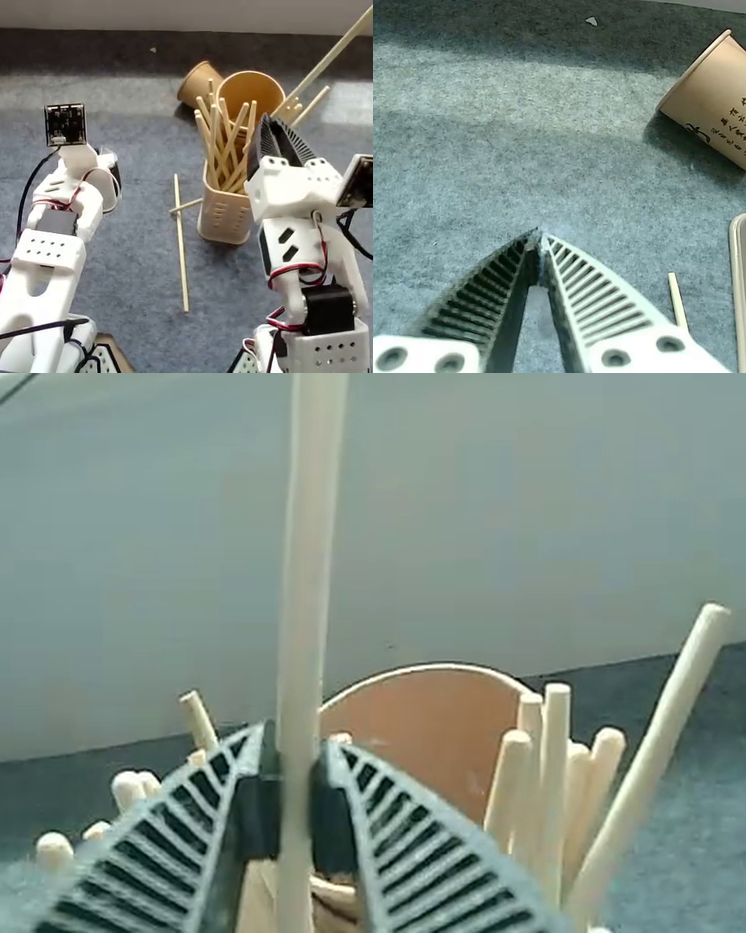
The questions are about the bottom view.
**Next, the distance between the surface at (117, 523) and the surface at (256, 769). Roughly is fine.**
16 inches

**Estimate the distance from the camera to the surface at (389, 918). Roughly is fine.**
4 inches

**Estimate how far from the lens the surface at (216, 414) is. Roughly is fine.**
17 inches

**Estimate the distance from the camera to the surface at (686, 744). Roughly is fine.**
18 inches

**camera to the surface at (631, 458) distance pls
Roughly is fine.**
17 inches

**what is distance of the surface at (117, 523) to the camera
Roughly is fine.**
19 inches

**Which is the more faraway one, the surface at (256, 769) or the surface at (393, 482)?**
the surface at (393, 482)

